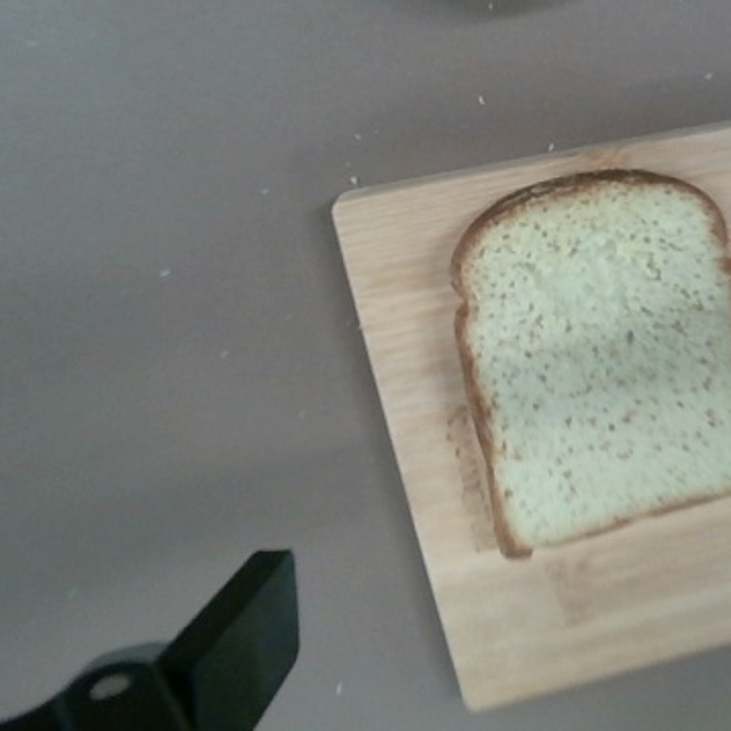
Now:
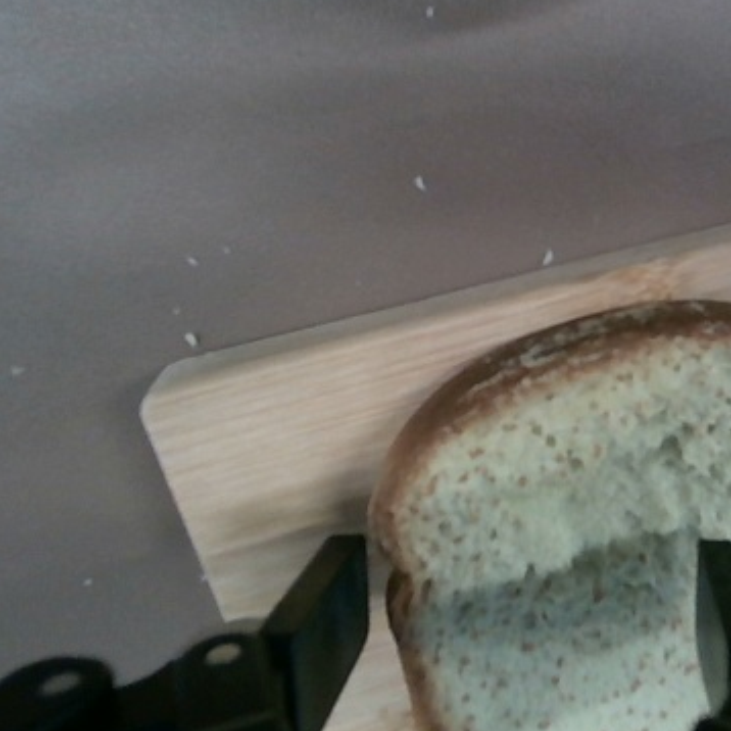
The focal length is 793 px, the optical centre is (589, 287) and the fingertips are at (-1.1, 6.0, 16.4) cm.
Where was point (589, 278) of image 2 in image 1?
[572, 155]
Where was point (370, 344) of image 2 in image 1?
[452, 182]
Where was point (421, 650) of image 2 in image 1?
[471, 346]
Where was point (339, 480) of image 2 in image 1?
[432, 259]
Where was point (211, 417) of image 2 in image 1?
[367, 216]
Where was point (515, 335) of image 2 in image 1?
[530, 183]
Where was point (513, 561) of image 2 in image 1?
[522, 301]
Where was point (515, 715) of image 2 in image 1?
[521, 397]
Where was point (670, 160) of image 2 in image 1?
[622, 94]
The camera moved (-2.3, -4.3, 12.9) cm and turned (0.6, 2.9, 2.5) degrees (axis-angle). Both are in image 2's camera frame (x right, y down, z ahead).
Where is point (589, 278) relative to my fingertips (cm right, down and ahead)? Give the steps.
In image 1: (572, 155)
Lens distortion: small
With the camera's turn undone = (572, 155) rotated by (-0.6, -2.9, -2.5) degrees = (526, 165)
Shift in y = 165 - 278 = -113 px
Pixels from centre = 165 - 287 = -122 px
Depth = (focal length · move down - pixels from centre · move ahead) / shift = (793 · (-4.3) - (-122) · 12.9) / (-113) = (-3409.9 - (-1573.8)) / (-113) = -1836.1 / (-113) = 16.2 cm
Right of the camera = (x - centre x) · depth / focal length = (589 - 589) · 16.2 / 793 = 0.0 cm
Down from the camera = (y - centre y) · depth / focal length = (278 - 287) · 16.2 / 793 = -0.2 cm
From the fingertips = (right, down, depth) - fingertips = (0.0, -0.2, 16.2) - (-1.1, 6.0, 16.4) = (1.1, -6.2, -0.2) cm
Between the fingers? no
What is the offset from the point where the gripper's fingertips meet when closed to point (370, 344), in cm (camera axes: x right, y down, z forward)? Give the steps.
In image 1: (452, 182)
Lens distortion: small
With the camera's turn undone = (452, 182) rotated by (-0.6, -2.9, -2.5) degrees = (406, 196)
Shift in y = 196 - 344 = -148 px
Pixels from centre = 196 - 287 = -91 px
Depth = (focal length · move down - pixels from centre · move ahead) / shift = (793 · (-4.3) - (-91) · 12.9) / (-148) = (-3409.9 - (-1173.9)) / (-148) = -2236 / (-148) = 15.1 cm
Right of the camera = (x - centre x) · depth / focal length = (370 - 589) · 15.1 / 793 = -4.2 cm
Down from the camera = (y - centre y) · depth / focal length = (344 - 287) · 15.1 / 793 = 1.1 cm
From the fingertips = (right, down, depth) - fingertips = (-4.2, 1.1, 15.1) - (-1.1, 6.0, 16.4) = (-3.1, -4.9, -1.3) cm
Between the fingers? no
